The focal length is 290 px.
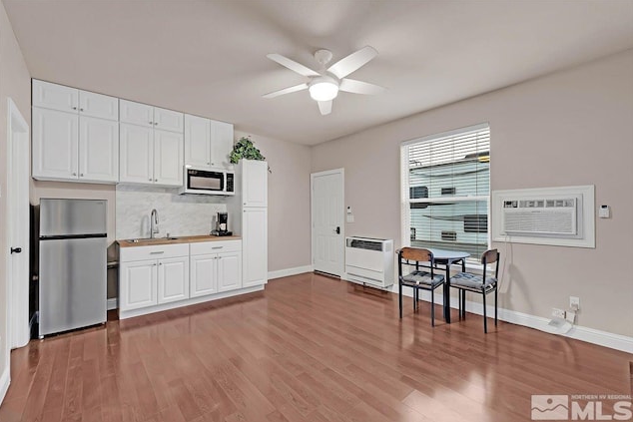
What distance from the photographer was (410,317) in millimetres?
3545

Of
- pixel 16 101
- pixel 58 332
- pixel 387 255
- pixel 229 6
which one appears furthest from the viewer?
pixel 387 255

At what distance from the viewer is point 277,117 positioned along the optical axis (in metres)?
4.44

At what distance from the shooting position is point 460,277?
3396 mm

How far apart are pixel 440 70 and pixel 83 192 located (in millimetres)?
4456

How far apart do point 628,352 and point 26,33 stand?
5833 millimetres

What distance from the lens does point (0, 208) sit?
82.9 inches

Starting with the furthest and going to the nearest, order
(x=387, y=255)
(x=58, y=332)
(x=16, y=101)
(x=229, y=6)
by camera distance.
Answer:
(x=387, y=255)
(x=58, y=332)
(x=16, y=101)
(x=229, y=6)

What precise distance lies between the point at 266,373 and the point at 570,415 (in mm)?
2071

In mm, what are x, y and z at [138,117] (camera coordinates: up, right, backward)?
(1229, -2328, -3813)

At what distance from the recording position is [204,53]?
2.69 meters

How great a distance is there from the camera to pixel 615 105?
273 centimetres

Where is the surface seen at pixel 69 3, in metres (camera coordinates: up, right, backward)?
(1.46, -1.74, -2.05)

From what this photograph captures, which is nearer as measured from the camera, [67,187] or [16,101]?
[16,101]

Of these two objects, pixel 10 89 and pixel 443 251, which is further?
pixel 443 251

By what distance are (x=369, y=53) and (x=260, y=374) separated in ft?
8.65

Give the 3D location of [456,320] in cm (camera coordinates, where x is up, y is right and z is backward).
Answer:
(-129, 165, -343)

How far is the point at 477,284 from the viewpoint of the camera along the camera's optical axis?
3144mm

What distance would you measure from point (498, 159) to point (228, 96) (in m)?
3.39

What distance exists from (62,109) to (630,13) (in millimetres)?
5321

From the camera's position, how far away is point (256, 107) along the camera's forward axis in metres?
4.00

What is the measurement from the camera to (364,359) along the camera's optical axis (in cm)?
254

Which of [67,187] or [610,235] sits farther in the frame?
[67,187]
